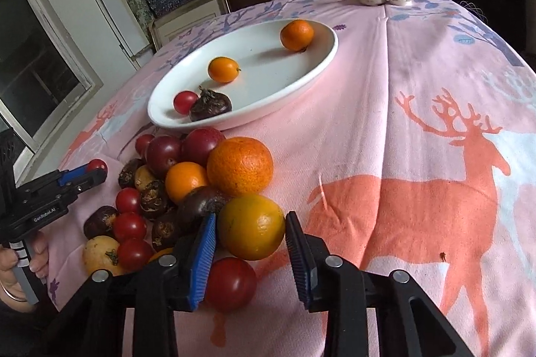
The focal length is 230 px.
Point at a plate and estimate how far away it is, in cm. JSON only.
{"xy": [273, 76], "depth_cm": 26.2}
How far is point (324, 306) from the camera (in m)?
0.06
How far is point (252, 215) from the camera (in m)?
0.11
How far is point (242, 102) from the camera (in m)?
0.25
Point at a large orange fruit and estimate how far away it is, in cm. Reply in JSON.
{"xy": [240, 163], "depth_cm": 14.5}
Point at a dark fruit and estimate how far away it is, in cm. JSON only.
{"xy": [211, 103], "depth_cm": 22.0}
